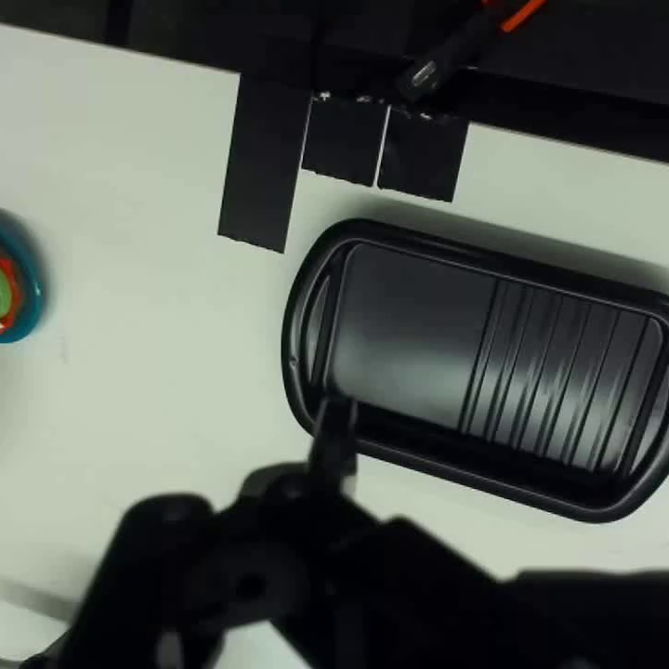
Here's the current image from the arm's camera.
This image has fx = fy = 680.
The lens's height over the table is 42.9 cm.
